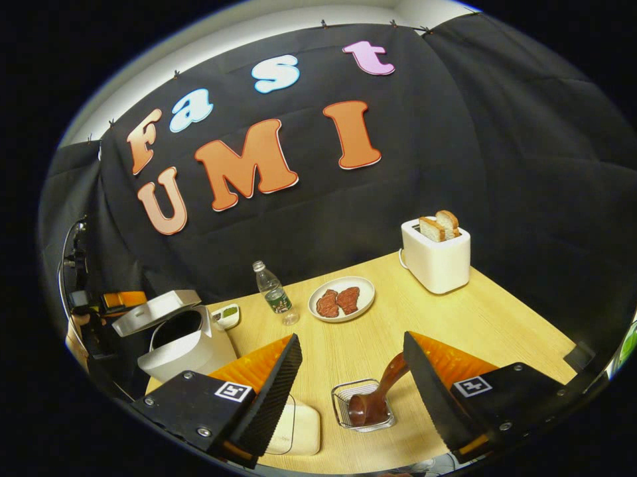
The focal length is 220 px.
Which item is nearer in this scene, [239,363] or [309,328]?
[239,363]

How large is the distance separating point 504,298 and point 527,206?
1.555ft

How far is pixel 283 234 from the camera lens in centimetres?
81.4

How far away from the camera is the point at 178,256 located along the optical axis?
85.3 cm

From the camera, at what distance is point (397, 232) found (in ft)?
2.676

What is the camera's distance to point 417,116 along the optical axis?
634 mm

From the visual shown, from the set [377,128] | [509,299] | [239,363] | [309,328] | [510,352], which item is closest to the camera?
[239,363]

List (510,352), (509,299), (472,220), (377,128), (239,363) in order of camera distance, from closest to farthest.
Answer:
(239,363) < (510,352) < (509,299) < (377,128) < (472,220)

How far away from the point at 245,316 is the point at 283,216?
43.2 cm

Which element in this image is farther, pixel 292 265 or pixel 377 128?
pixel 292 265

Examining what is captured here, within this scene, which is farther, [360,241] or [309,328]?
[360,241]

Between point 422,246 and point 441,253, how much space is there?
5.6 centimetres

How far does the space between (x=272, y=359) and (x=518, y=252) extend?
3.161 ft

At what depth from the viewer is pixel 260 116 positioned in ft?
2.128

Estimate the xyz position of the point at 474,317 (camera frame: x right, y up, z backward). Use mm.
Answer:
(337, -199, -346)

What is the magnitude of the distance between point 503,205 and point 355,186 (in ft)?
2.045

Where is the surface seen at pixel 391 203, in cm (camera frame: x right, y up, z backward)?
(27.9, 15.8, -77.4)

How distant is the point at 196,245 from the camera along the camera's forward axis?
829 millimetres

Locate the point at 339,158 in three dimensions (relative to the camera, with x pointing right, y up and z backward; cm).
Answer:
(6.8, 33.0, -71.5)

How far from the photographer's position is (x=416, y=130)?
66.4 cm

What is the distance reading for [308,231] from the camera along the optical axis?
81.1 centimetres

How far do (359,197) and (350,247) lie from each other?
0.749 feet

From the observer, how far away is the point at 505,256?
2.163 feet
